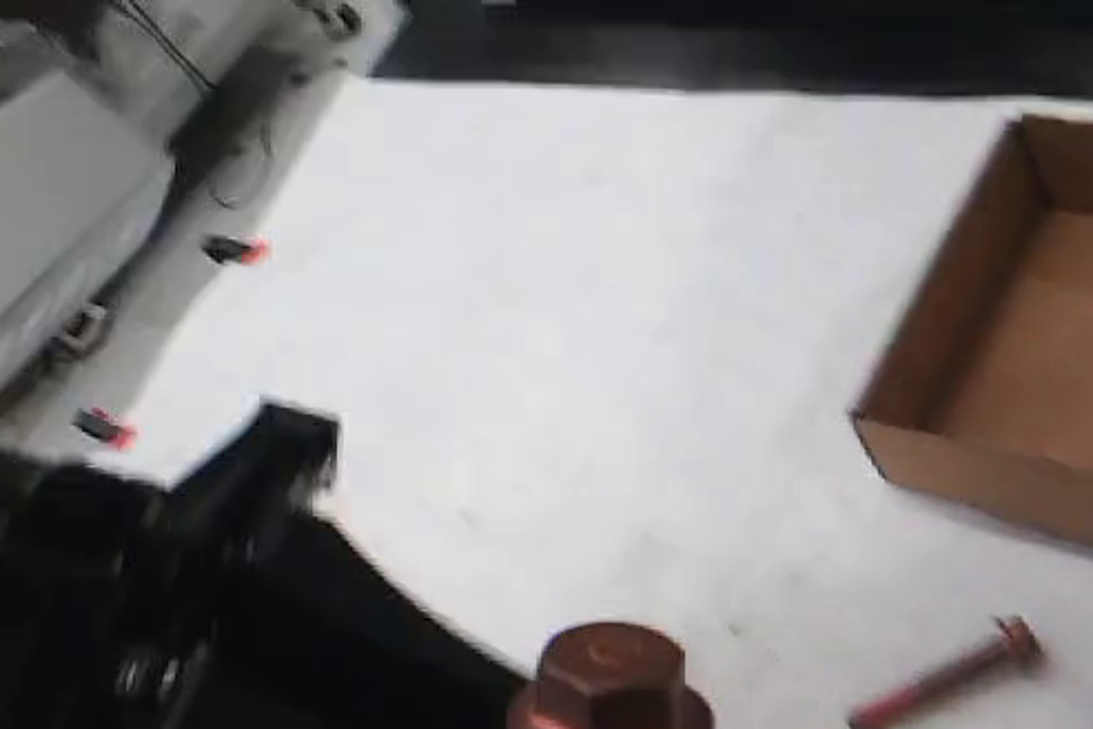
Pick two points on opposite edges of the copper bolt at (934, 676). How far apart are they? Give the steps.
True span: about 7.5 cm
Opposite edges: (849, 715), (1031, 633)
Apparent span = sqrt((1031 - 849)^2 + (715 - 633)^2) = 200 px
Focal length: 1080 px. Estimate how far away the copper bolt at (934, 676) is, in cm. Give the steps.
Depth = focal length * true span / apparent span = 1080 * 7.5 / 200 = 40.5 cm
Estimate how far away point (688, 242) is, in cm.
62.3
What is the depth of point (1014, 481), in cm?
41.7
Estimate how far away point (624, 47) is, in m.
0.77
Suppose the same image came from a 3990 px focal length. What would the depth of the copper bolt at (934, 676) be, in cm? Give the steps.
Depth = focal length * true span / apparent span = 3990 * 7.5 / 200 = 149.6 cm
